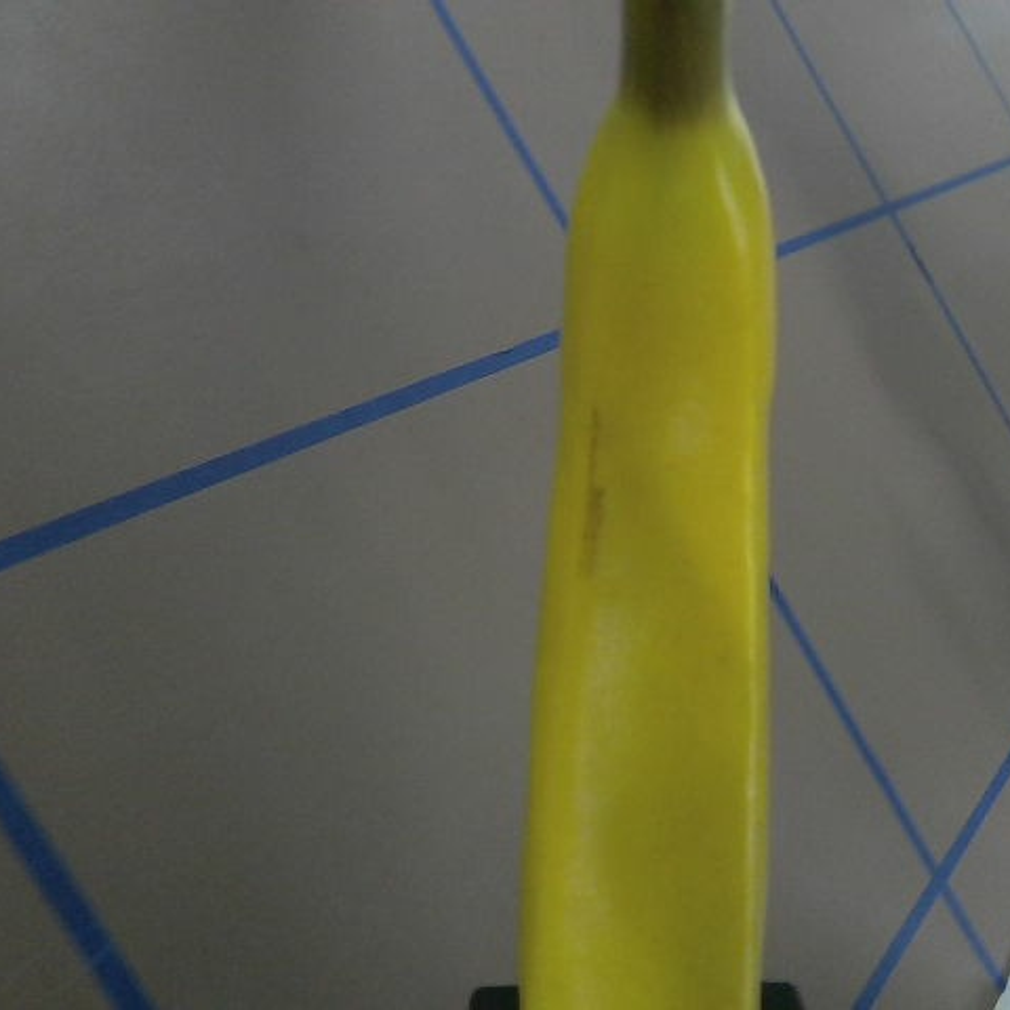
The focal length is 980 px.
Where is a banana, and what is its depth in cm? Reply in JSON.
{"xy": [651, 735], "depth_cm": 12.2}
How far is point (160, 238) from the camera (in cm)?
41.7
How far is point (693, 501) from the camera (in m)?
0.123
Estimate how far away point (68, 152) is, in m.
0.404
